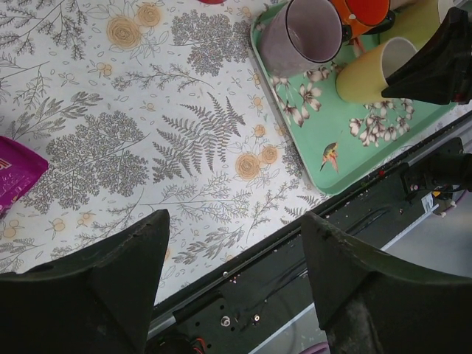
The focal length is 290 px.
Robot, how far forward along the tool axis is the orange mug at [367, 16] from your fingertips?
34.5 centimetres
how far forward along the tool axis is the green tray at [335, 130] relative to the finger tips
29.8 centimetres
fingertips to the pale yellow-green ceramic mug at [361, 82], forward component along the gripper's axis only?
30.8 centimetres
